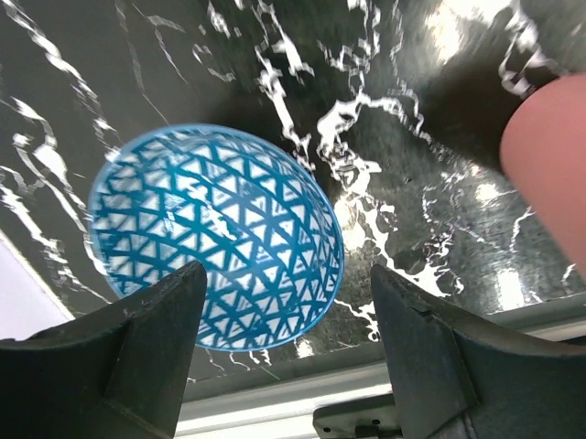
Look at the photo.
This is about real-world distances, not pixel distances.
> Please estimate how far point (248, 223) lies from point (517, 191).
Approx. 14.7 cm
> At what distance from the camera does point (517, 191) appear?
Approx. 18.9 cm
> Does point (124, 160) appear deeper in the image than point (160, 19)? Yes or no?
No
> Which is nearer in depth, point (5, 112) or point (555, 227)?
Point (555, 227)
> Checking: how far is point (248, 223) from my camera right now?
Approx. 20.2 cm
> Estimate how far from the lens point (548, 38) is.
Approx. 15.7 cm
